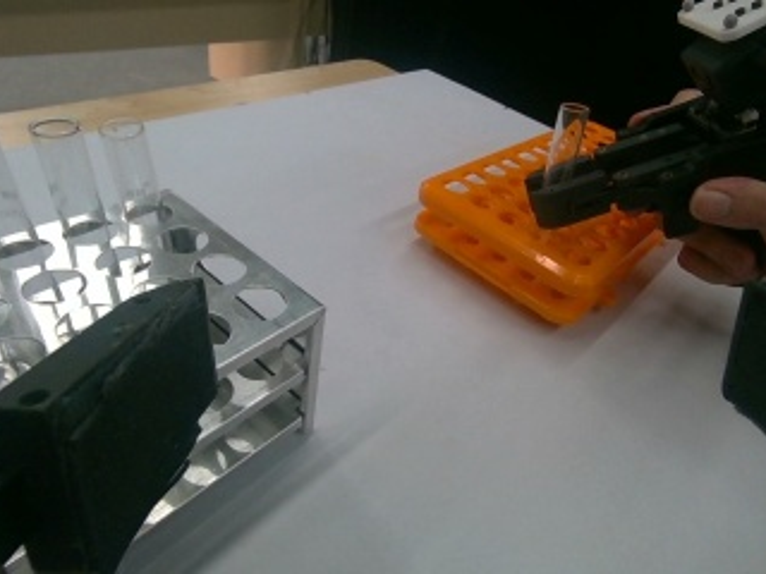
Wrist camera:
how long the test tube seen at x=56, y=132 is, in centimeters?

4.4 cm.

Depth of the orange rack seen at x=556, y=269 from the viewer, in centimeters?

28.7 cm.

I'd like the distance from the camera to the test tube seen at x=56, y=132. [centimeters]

17.5 cm.

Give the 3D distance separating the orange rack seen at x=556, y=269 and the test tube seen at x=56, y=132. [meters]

0.234 m.

